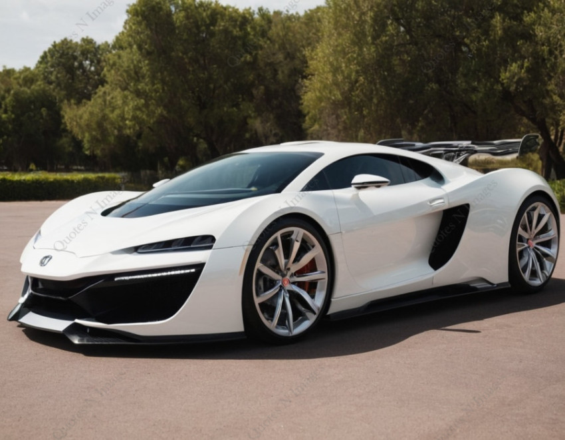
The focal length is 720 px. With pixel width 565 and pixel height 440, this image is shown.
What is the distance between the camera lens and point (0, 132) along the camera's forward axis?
68.0m

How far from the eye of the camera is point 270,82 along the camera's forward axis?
45969mm

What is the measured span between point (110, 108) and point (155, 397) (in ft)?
152

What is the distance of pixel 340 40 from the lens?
30219 mm

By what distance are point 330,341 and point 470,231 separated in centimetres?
177

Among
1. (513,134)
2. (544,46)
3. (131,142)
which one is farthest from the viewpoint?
(131,142)

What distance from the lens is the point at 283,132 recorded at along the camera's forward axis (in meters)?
46.0

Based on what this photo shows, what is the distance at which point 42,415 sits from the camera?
3.47 metres

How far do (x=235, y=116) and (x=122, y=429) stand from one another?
42160 mm

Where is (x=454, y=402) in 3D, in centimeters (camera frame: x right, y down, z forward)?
(87, 92, 363)

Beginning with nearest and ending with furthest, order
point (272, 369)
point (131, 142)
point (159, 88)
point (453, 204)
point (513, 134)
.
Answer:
point (272, 369), point (453, 204), point (513, 134), point (159, 88), point (131, 142)

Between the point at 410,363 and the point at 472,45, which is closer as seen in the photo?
the point at 410,363

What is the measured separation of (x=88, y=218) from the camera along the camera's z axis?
5.33 metres

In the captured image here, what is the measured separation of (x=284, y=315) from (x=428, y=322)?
4.32ft

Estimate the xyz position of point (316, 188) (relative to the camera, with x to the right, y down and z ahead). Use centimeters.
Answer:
(25, -23, 523)

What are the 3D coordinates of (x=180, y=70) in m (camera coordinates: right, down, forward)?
(-6.18, -9.01, 43.69)

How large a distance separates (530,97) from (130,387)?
27.1 meters

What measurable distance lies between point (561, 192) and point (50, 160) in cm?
6301

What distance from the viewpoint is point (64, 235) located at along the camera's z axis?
16.6 ft

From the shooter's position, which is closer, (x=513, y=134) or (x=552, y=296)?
(x=552, y=296)

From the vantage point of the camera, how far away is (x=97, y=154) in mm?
58281

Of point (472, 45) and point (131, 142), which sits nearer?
point (472, 45)

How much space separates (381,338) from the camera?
502 cm
